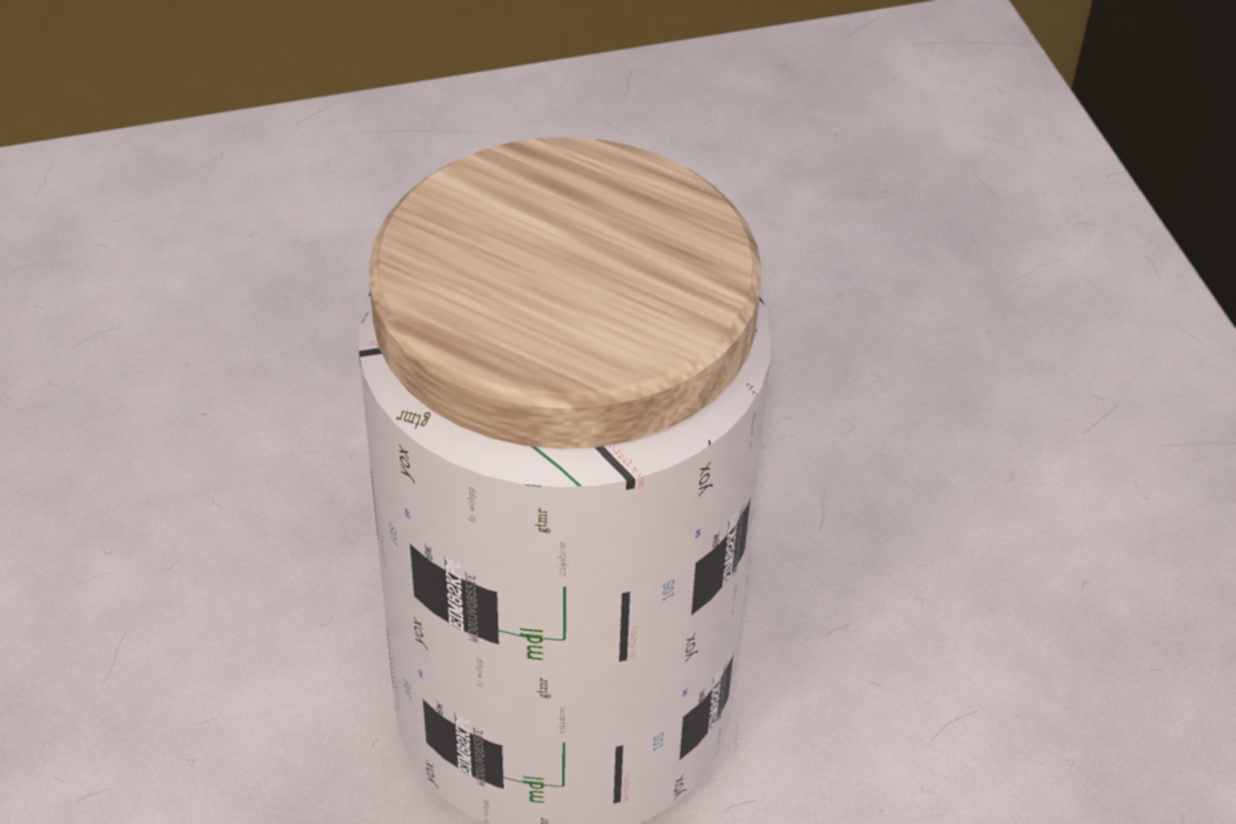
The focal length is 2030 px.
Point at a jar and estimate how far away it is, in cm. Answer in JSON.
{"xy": [564, 474], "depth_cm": 37.6}
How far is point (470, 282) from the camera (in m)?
0.384
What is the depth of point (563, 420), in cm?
36.8
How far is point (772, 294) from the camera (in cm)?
60.1
